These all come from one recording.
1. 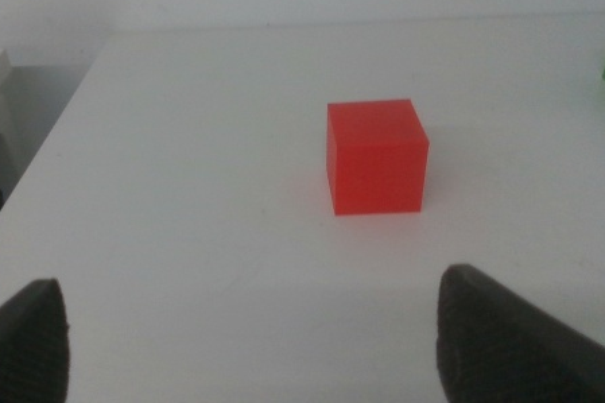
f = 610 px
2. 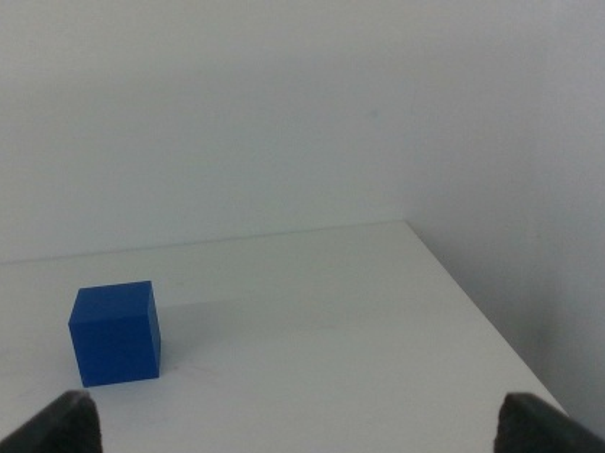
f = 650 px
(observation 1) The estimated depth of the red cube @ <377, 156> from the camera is 34 cm.
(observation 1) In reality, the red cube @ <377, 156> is 6 cm wide.
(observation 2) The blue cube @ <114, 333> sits 43 cm from the camera.
